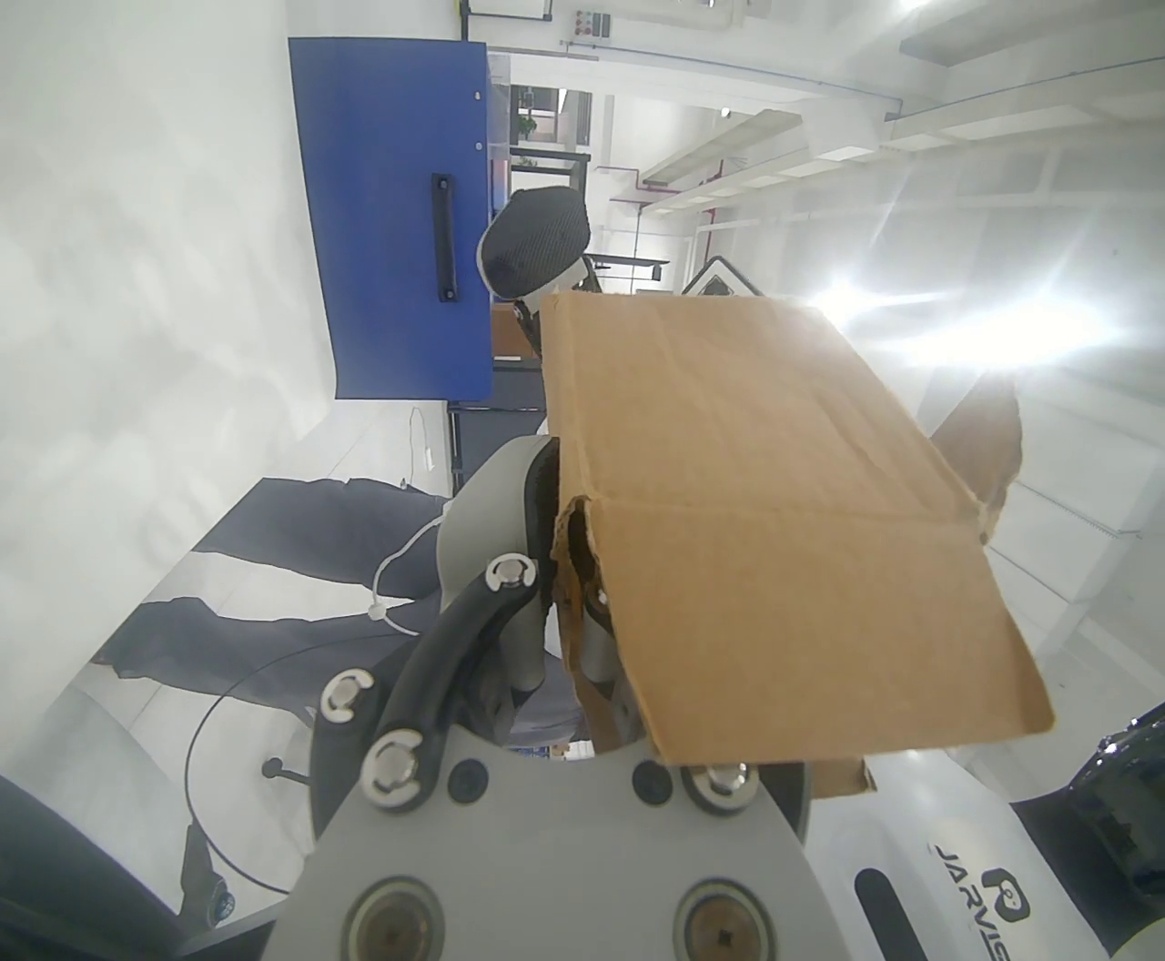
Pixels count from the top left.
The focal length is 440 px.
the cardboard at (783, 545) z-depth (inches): 3.0
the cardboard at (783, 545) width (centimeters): 8.4
